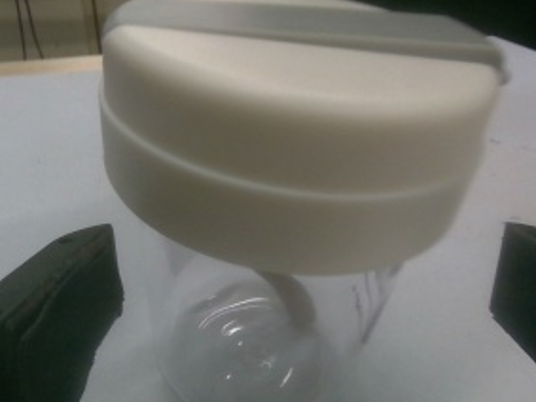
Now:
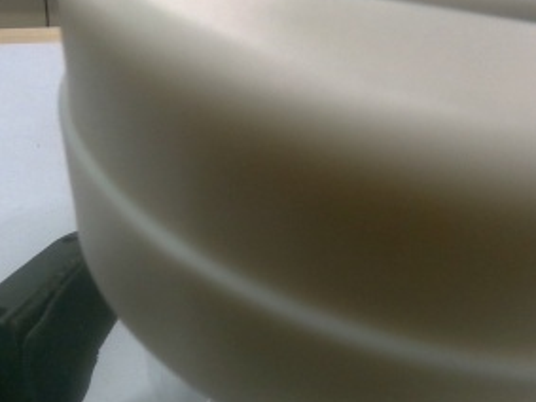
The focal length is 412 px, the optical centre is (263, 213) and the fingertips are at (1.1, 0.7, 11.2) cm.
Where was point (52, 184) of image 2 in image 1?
[51, 194]
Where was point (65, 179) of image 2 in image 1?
[64, 188]
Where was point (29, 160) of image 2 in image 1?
[31, 174]
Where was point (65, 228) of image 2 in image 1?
[63, 229]
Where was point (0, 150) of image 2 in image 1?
[6, 167]
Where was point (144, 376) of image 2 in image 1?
[148, 329]
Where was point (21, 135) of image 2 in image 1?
[22, 153]
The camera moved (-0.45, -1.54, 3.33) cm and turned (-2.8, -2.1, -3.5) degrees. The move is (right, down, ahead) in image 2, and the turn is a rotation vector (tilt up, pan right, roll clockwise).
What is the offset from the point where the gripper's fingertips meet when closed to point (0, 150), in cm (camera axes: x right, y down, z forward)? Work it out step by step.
In image 1: (6, 167)
Lens distortion: small
Without the rotation = (6, 167) rotated by (2.8, 2.1, 3.5) degrees = (29, 133)
Shift in x = 29 - 0 = 29 px
Pixels from centre = 29 - 263 = -234 px
Depth = (focal length * move right - pixels from centre * move ahead) / shift = (412 * (-0.45) - (-234) * 3.33) / 29 = (-185.4 - (-779.22)) / 29 = 593.82 / 29 = 20.5 cm
Right of the camera = (x - centre x) * depth / focal length = (0 - 263) * 20.5 / 412 = -13.1 cm
Down from the camera = (y - centre y) * depth / focal length = (150 - 213) * 20.5 / 412 = -3.1 cm
From the fingertips = (right, down, depth) - fingertips = (-13.1, -3.1, 20.5) - (1.1, 0.7, 11.2) = (-14.2, -3.8, 9.3) cm
Would the fingertips close on that exact spot? no
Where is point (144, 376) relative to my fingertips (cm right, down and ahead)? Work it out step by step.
In image 1: (148, 329)
Lens distortion: small
Without the rotation = (148, 329) rotated by (2.8, 2.1, 3.5) degrees = (159, 300)
Shift in y = 300 - 376 = -76 px
Pixels from centre = 300 - 213 = 87 px
Depth = (focal length * move down - pixels from centre * move ahead) / shift = (412 * (-1.54) - 87 * 3.33) / (-76) = (-634.48 - 289.71) / (-76) = -924.19 / (-76) = 12.2 cm
Right of the camera = (x - centre x) * depth / focal length = (144 - 263) * 12.2 / 412 = -3.5 cm
Down from the camera = (y - centre y) * depth / focal length = (376 - 213) * 12.2 / 412 = 4.8 cm
From the fingertips = (right, down, depth) - fingertips = (-3.5, 4.8, 12.2) - (1.1, 0.7, 11.2) = (-4.6, 4.1, 1.0) cm
Would the fingertips close on that exact spot? no
